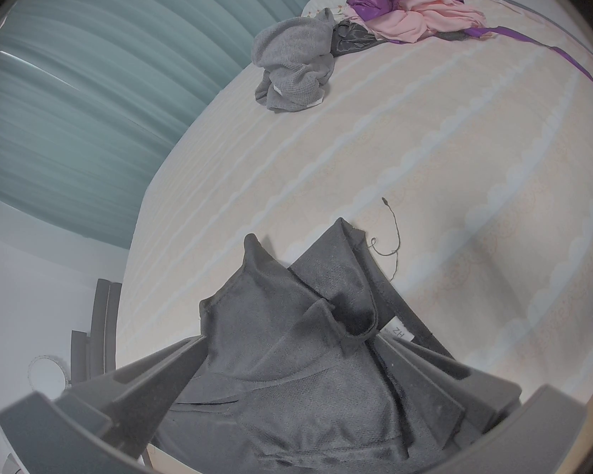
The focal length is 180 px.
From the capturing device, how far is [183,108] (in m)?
1.051

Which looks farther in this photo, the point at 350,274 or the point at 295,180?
the point at 295,180

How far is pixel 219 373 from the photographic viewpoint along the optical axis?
159mm

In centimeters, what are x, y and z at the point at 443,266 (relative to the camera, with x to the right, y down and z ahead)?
(10.2, 1.9, 10.7)

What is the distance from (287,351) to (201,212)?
308 mm

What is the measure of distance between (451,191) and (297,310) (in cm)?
15.4

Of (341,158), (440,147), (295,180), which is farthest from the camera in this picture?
(295,180)

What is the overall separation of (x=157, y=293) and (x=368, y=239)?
44.4 centimetres

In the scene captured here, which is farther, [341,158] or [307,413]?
[341,158]

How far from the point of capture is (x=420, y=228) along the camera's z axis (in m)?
0.124

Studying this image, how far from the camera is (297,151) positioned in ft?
0.757

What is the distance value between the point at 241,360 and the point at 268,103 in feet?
1.251

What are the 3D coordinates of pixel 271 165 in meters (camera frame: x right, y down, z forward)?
(-0.034, -0.101, 0.250)

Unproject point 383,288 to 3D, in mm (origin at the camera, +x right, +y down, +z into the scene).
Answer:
(62, 36, 123)

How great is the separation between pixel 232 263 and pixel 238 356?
0.113 meters

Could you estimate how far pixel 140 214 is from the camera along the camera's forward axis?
930mm

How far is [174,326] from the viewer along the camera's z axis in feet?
0.862

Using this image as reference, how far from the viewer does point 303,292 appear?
0.139 m

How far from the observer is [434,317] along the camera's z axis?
0.325 feet

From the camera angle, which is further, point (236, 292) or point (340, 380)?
point (236, 292)

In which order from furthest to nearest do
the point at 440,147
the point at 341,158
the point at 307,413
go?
the point at 341,158
the point at 440,147
the point at 307,413

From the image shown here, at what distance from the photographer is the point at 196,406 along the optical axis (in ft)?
0.497

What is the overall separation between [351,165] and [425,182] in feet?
0.237
